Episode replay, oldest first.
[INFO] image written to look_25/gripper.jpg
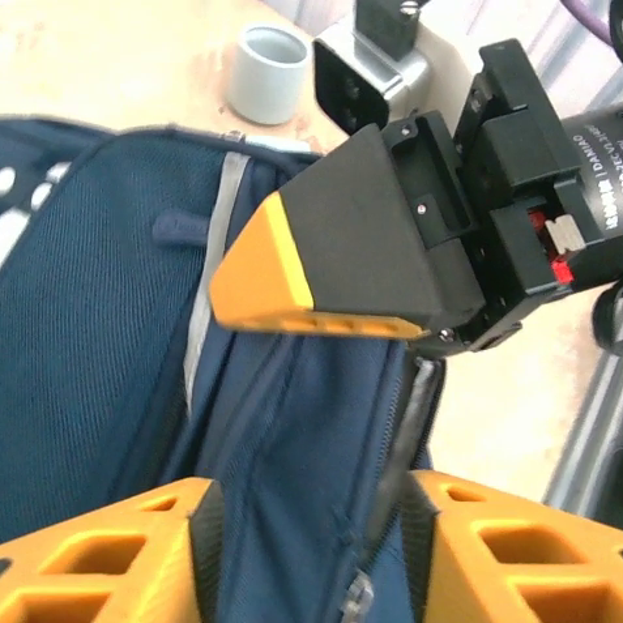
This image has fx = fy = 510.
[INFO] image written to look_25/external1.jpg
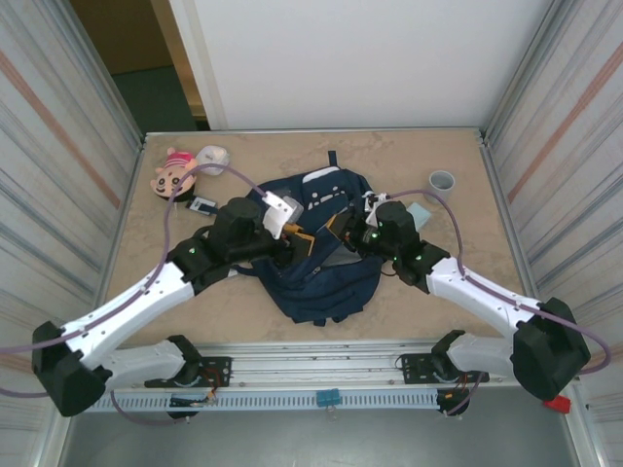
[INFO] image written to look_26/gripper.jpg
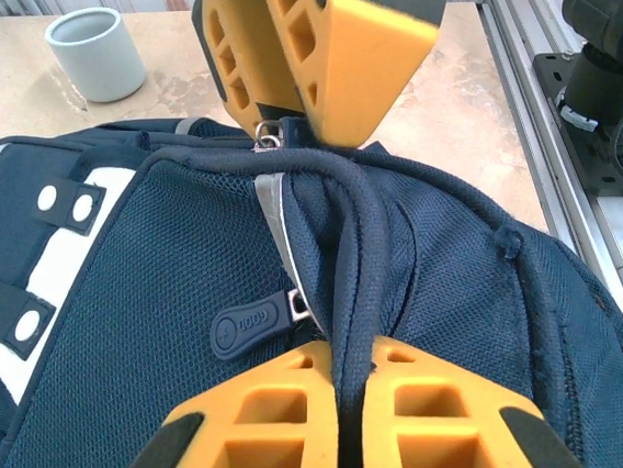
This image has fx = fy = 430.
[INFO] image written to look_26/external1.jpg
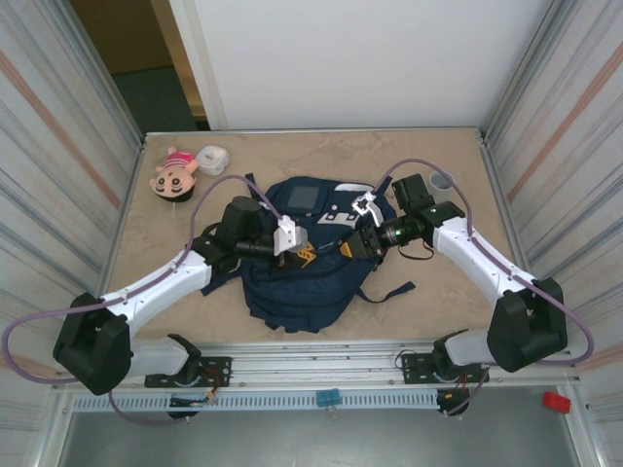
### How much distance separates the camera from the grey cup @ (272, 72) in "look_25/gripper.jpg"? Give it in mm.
The depth is 487 mm.

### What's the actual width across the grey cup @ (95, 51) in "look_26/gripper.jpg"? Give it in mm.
76 mm or so.

